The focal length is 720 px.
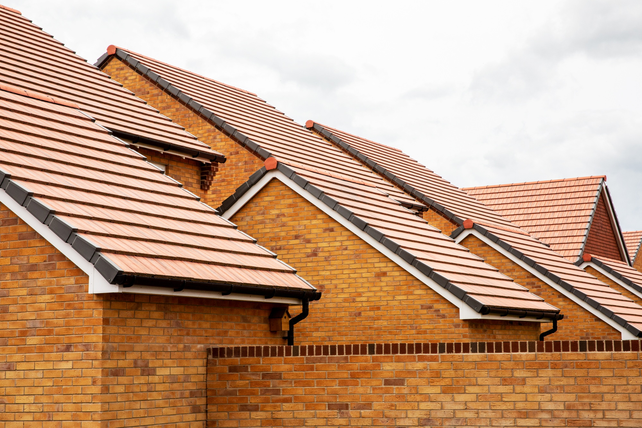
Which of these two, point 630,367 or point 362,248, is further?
point 362,248

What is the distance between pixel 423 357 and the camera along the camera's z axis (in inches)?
292

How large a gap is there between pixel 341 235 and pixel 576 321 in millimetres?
7848

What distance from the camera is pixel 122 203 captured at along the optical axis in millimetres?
8430

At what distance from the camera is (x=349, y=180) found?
14.7 metres

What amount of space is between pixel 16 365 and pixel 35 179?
6.34 feet

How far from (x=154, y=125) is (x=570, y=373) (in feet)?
28.6

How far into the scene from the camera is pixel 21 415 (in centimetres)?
697

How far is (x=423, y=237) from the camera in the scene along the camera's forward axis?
44.0ft

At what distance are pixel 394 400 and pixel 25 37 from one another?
10.3 meters

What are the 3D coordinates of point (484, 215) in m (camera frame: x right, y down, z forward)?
(4.56, 0.04, 20.14)

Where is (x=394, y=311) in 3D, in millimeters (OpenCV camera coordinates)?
(1197, 1598, 11773)

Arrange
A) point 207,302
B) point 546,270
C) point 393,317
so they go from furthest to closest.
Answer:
point 546,270 > point 393,317 > point 207,302

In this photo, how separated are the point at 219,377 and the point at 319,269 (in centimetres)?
439

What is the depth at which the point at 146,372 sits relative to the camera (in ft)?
24.0

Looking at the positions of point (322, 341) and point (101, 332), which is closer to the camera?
point (101, 332)

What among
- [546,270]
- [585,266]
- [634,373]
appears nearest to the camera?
[634,373]

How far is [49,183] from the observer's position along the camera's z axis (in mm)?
7746

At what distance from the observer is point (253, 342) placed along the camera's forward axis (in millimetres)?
8953

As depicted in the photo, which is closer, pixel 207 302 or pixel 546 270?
pixel 207 302

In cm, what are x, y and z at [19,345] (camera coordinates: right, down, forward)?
(-297, 129, 710)

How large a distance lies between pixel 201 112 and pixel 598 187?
1670cm

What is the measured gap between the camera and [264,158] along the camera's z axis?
13406 mm
